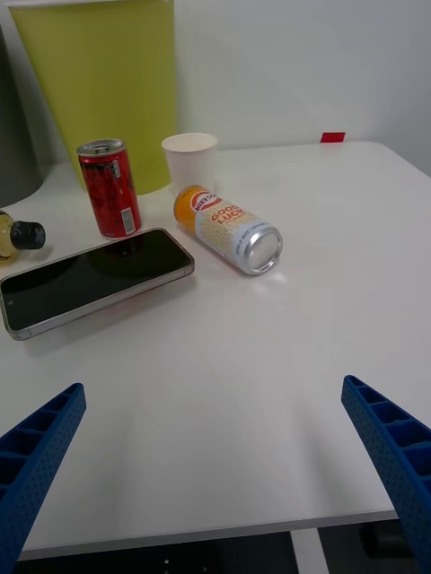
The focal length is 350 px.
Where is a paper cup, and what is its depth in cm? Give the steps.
Position in the image: (188, 160)
Edge pixels: (168, 164), (214, 161)
Size in pixels = sqrt((214 - 168)^2 + (164 - 161)^2) = 46 px
Actual size ≈ 5.9 cm
Depth = focal length * actual size / size in pixels = 350 * 5.9 / 46 = 44.9 cm
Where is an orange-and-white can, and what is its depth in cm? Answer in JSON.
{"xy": [244, 239], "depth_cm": 33.1}
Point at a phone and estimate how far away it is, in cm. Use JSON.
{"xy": [33, 301], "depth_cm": 29.6}
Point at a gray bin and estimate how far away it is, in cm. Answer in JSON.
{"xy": [18, 168], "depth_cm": 50.8}
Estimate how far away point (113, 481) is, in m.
0.213
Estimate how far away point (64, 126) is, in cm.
46.8
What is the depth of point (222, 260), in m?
0.385
